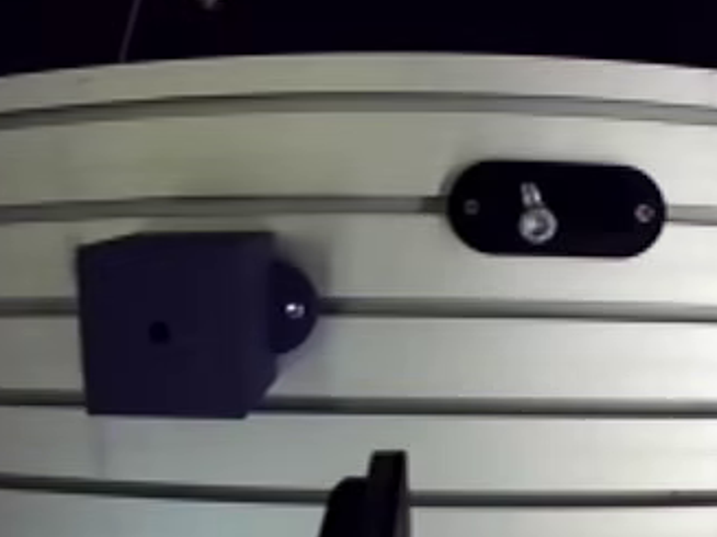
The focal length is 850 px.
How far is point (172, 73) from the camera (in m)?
0.380
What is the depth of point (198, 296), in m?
0.336
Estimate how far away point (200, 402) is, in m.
0.347
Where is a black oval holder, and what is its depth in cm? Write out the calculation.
Position in the image: (606, 211)
Edges: (444, 206), (665, 211)
Size in pixels = √((665 - 444)² + (211 - 206)²) = 221 px
True size ≈ 10.6 cm
Depth = focal length · true size / size in pixels = 850 · 10.6 / 221 = 40.8 cm
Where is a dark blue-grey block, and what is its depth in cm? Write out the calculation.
Position in the image: (176, 325)
Edges: (198, 233), (198, 417)
Size in pixels = 417 - 233 = 184 px
True size ≈ 7.8 cm
Depth = focal length · true size / size in pixels = 850 · 7.8 / 184 = 36.0 cm
